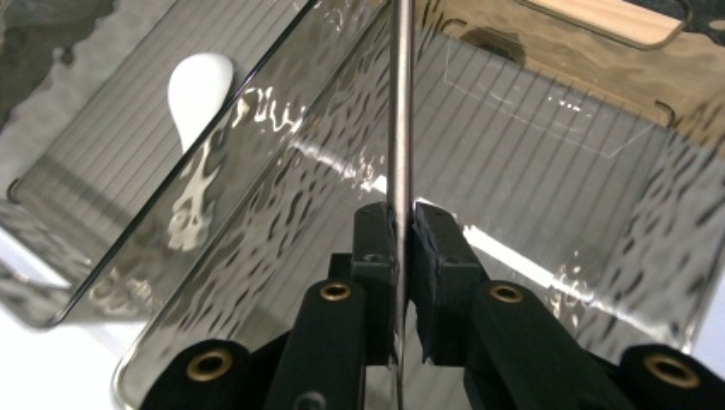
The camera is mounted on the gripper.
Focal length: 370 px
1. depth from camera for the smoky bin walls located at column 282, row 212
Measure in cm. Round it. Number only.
18
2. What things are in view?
A black gripper, a thin metal rod, clear rippled plastic bins, and a white spoon-like object.
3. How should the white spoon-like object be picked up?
Reach down into the bin from above and grip it gently across its narrow part, keeping clear of the bin wall.
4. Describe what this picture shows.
A black gripper holds a thin metal rod upright over clear, rippled plastic bins, with a white spoon-like object lying in the bin on the left.
